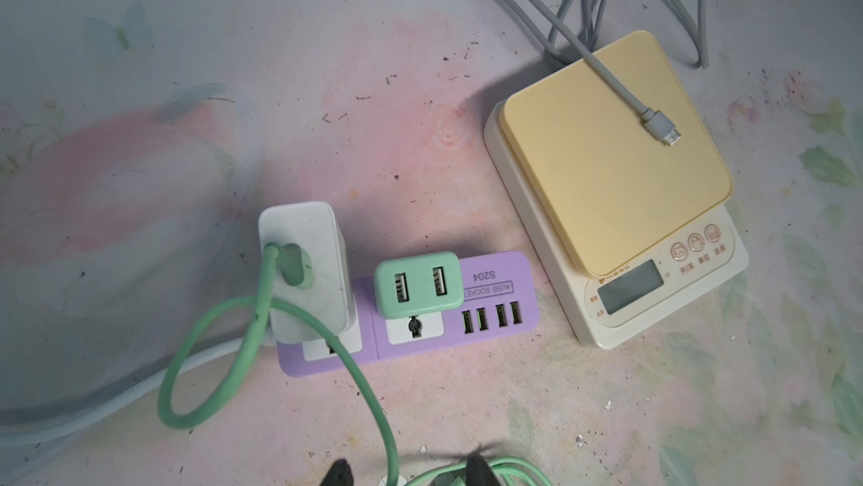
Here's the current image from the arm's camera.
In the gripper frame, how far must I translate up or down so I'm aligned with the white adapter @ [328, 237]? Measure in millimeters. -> Move the gripper 43 millimeters up.
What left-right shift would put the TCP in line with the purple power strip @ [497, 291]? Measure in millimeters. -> From here, 55 millimeters to the right.
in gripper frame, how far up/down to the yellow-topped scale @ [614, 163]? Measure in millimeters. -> Move the gripper 58 millimeters up.
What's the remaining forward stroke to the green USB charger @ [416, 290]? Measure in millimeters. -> Looks like 67 millimeters.
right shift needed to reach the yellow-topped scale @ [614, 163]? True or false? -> true
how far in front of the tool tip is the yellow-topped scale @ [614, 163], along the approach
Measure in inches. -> Something like 6.1 inches.
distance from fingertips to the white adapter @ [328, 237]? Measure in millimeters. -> It's 83 millimeters.
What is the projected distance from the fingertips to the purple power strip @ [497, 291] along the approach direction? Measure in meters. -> The purple power strip @ [497, 291]: 0.110 meters.
